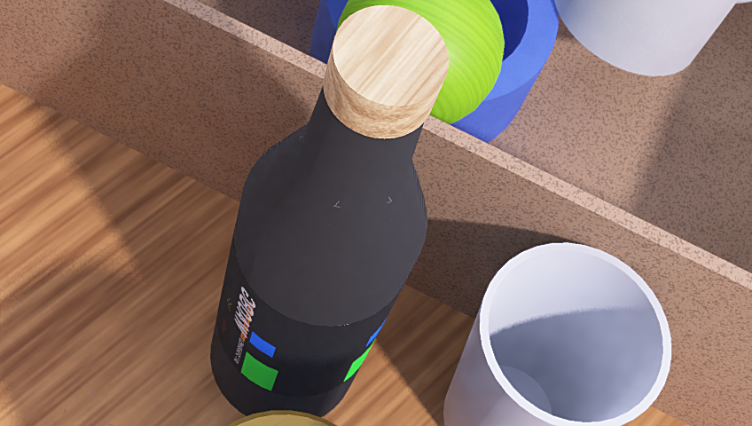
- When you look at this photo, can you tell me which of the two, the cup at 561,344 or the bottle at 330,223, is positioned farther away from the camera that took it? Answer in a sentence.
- Ranking the cup at 561,344 and the bottle at 330,223 by depth, the farther comes out as the cup.
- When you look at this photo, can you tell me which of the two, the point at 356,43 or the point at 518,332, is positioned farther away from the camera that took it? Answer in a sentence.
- Ranking the point at 356,43 and the point at 518,332 by depth, the farther comes out as the point at 518,332.
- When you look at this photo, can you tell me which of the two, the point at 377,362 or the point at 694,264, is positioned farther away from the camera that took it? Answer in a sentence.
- Ranking the point at 377,362 and the point at 694,264 by depth, the farther comes out as the point at 377,362.
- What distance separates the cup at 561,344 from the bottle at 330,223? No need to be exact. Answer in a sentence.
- The distance from the cup at 561,344 to the bottle at 330,223 is 17cm.
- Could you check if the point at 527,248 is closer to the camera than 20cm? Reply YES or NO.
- NO.
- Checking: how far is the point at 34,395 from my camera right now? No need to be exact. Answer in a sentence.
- The depth at the point at 34,395 is 51cm.
